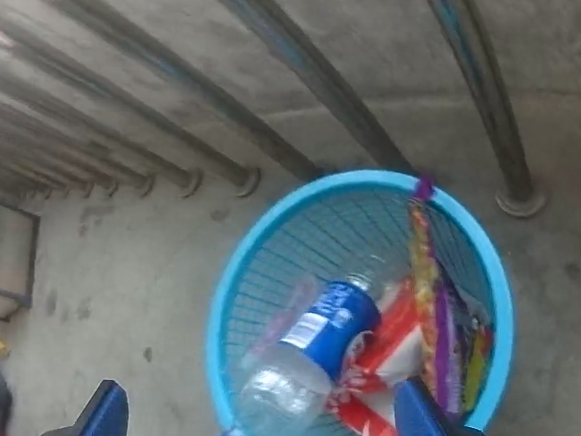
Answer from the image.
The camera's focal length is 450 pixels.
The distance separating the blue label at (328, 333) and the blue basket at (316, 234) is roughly 0.092 m.
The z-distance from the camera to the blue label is 0.361 m.
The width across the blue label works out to 0.053 m.
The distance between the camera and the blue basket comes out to 0.398 m.
